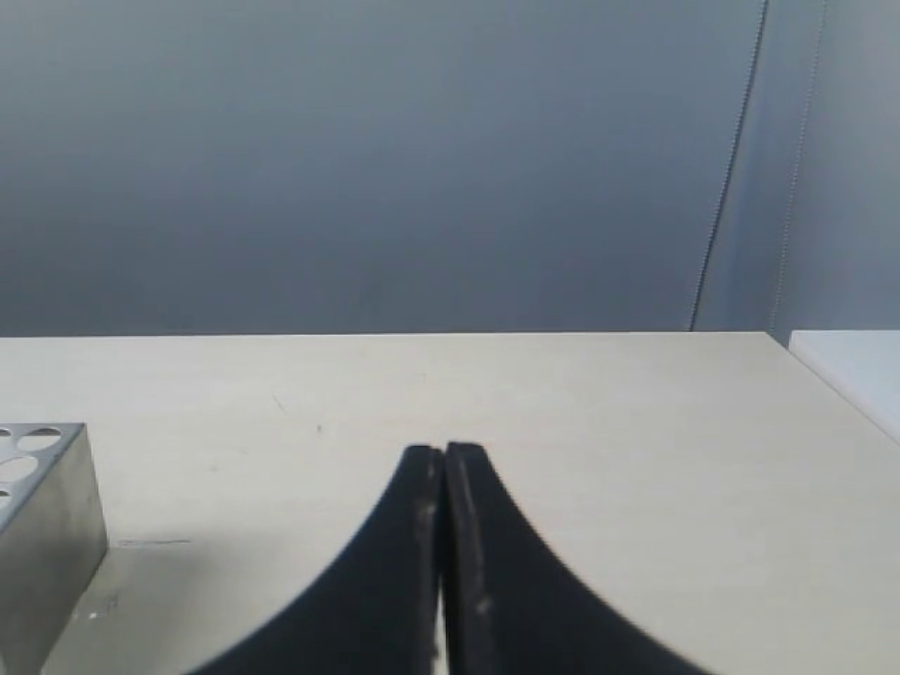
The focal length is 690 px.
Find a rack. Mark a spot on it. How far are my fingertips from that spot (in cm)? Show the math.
Where the fingertips would meet: pixel (445, 493), depth ≈ 12.0 cm
Rack: pixel (41, 549), depth ≈ 33.7 cm
Forward = object depth − fingertip depth = 33.7 − 12.0 = 21.7 cm
Right of the fingertips ≈ -19.5 cm
Down from the fingertips ≈ 8.4 cm
Total distance = √(forward² + right² + down²) = √(21.7² + (-19.5)² + 8.4²) = 30.4 cm
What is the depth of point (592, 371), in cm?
62.6
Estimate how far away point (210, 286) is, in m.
0.884
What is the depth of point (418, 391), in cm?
59.3
